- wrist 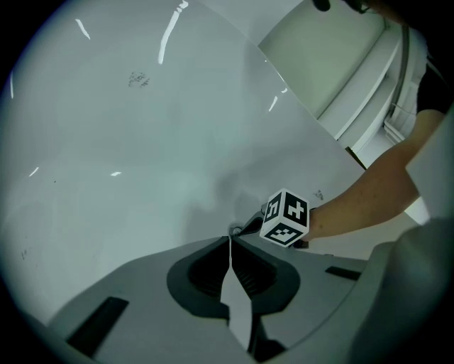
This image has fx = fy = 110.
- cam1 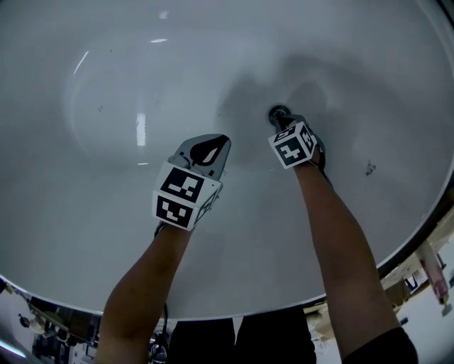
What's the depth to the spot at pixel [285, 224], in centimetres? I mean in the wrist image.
15.1 cm, roughly.
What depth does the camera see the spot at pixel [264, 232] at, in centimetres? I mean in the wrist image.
Looks like 17.2 cm.
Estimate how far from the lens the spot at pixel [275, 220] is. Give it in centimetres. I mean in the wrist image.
Depth: 15.6 cm.
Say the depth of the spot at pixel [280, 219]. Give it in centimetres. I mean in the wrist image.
Its depth is about 15.2 cm.
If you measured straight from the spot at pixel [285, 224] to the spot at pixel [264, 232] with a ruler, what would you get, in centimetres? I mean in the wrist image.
Close to 4.0 cm.
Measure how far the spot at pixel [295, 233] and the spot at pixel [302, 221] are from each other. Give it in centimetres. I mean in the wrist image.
approx 2.4 cm
